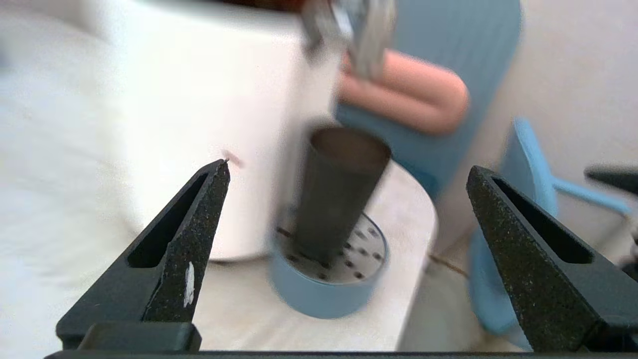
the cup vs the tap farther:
the cup
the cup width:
6 cm
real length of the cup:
14 cm
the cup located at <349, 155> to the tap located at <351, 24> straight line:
12 cm
